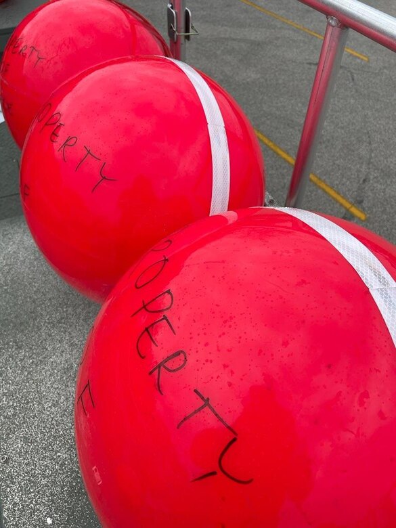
[request] Determine the physical width of the glossy red sphere at (128, 167).
[reply] approximately 0.58 meters
[request] I'd like to know the distance between the white reflective tape stripe at (214, 139) and the glossy red sphere at (128, 167).
[reply] approximately 0.22 meters
[request] Distance of the white reflective tape stripe at (214, 139) from the lens?
[reply] approximately 1.88 meters
